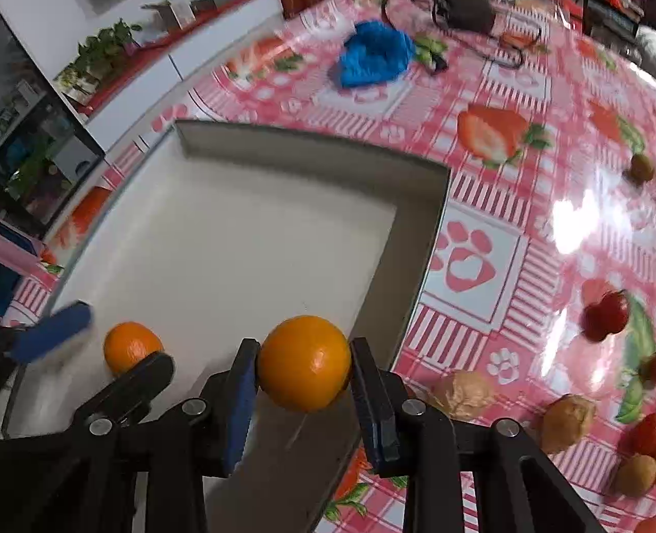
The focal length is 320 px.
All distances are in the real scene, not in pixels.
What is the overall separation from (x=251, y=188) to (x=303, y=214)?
0.046 m

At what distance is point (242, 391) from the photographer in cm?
8.6

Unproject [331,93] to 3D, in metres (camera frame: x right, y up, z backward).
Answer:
(0.006, 0.155, -0.253)

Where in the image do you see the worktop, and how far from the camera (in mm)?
(476, 162), 196 mm

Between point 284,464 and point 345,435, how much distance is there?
3.3 cm

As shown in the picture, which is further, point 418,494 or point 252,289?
point 252,289

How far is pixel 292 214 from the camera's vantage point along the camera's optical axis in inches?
7.52

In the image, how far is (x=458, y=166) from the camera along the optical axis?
0.196 m

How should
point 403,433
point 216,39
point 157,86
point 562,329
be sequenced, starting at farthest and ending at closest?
point 216,39 → point 157,86 → point 562,329 → point 403,433

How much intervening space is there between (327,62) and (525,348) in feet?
1.019

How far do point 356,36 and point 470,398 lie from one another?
0.346 meters

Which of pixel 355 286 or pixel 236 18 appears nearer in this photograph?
pixel 355 286

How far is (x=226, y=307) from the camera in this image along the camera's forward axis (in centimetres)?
16.8

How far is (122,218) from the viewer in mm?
196

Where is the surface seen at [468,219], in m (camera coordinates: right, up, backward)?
(0.085, 0.028, -0.177)

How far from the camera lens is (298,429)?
0.135 metres

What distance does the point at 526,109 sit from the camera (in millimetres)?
217

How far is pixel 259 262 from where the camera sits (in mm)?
179
